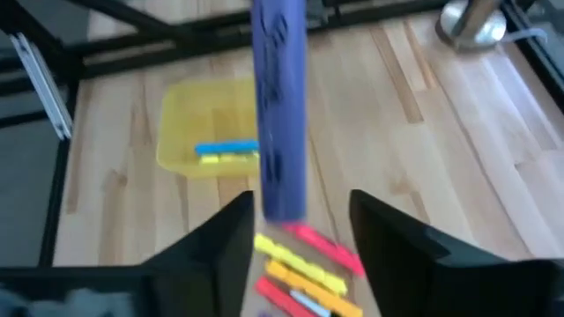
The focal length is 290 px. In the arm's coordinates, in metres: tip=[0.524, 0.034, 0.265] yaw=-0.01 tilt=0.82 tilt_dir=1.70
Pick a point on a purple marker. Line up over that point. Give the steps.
Purple marker: at (281, 114)
Where the gripper would land: (308, 205)
Error right in the image: about -0.006 m
Error up in the image: about 0.022 m
Image right, in the arm's axes = (cos(yaw), sin(yaw)) = (cos(-0.01), sin(-0.01)) = (1.000, -0.010)
Image up, in the arm's axes = (-sin(yaw), cos(yaw)) = (0.010, 1.000)
Move = error right * image right + error up * image up = -0.006 * (1.000, -0.010) + 0.022 * (0.010, 1.000) = (-0.006, 0.022) m
Target = tip + move = (0.524, 0.034) + (-0.006, 0.022) = (0.518, 0.056) m
Distance to move = sqrt((-0.006)^2 + 0.022^2) = 0.023 m
Lined up to begin with (within 0.02 m)? 0.023 >= 0.02, so no
